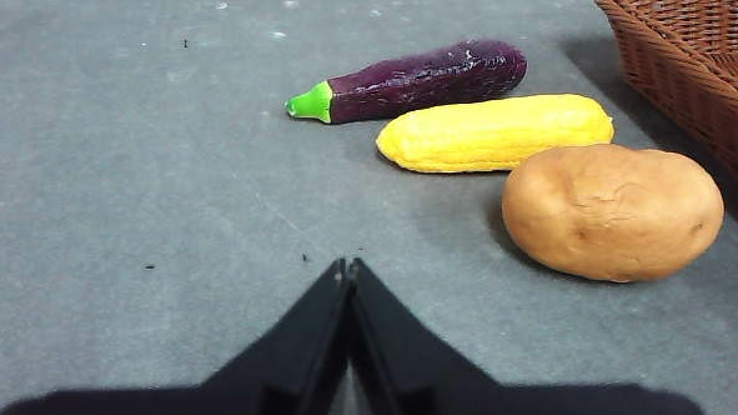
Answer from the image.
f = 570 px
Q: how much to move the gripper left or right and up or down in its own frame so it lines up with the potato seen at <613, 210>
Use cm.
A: 11.1 centimetres right and 3.1 centimetres down.
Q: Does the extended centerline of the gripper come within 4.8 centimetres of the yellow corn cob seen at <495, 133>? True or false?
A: False.
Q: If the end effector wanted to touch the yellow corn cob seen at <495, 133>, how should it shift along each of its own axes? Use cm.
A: 8.3 centimetres right, 2.4 centimetres down and 18.9 centimetres forward.
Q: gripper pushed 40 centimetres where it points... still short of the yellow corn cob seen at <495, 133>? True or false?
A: False.
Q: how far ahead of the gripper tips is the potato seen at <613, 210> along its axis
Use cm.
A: 10.2 centimetres.
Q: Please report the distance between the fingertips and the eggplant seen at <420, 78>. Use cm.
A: 25.9 centimetres.
